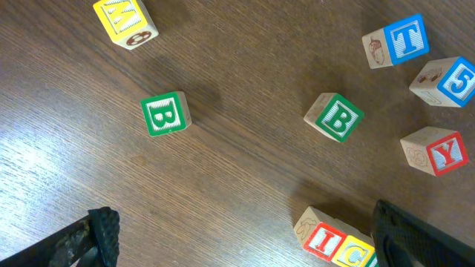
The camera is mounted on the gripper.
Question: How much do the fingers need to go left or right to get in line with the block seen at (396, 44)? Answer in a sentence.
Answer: Seen from the wrist camera, the block seen at (396, 44) is offset from the fingertips by 12.4 cm right.

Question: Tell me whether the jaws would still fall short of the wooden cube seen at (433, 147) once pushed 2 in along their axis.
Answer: Yes.

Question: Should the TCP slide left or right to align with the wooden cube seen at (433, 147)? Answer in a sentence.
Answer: Relative to the end effector, the wooden cube seen at (433, 147) falls on the right.

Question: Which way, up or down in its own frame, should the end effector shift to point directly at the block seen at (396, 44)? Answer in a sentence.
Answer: To aim directly at the block seen at (396, 44), the end effector must shift, in its own frame, up.

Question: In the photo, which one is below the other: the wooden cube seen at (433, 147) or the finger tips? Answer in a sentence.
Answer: In the photo, the finger tips are below the wooden cube seen at (433, 147).

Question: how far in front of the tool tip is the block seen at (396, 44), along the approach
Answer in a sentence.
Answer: In the gripper's forward direction, the gap from the tips to the block seen at (396, 44) measures 12.6 cm.

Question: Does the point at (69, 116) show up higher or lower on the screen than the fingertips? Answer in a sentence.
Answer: The point at (69, 116) is higher in the shot.

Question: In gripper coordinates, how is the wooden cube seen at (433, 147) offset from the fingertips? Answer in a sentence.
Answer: In gripper coordinates, the offset from the fingertips to the wooden cube seen at (433, 147) is 16.4 cm right, 2.5 cm down and 10.4 cm forward.

